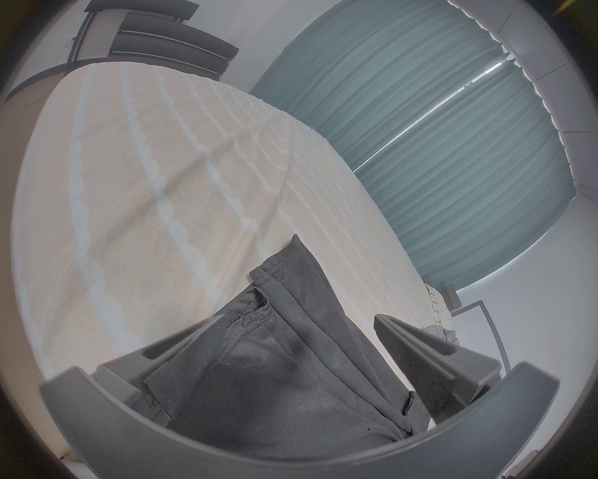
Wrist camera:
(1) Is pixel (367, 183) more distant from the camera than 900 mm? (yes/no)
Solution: yes
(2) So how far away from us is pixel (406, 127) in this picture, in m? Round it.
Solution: Roughly 1.05 m from the viewpoint.
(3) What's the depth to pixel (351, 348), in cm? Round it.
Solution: The depth is 17 cm.
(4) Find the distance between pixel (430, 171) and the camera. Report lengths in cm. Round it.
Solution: That's 110 cm.
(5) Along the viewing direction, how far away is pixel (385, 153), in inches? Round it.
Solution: It's about 48 in away.
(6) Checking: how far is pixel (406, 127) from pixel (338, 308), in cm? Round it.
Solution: 162 cm
